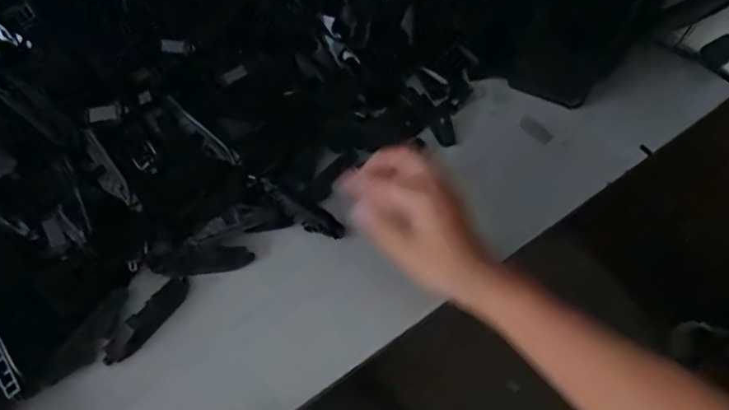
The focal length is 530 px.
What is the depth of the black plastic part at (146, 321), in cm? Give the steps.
Opposite edges: (103, 362), (188, 278)
Physical span: about 9.1 cm
Apparent span = sqrt((188 - 103)^2 + (362 - 278)^2) = 120 px
Distance = focal length * physical span / apparent span = 530 * 9.1 / 120 = 40.2 cm
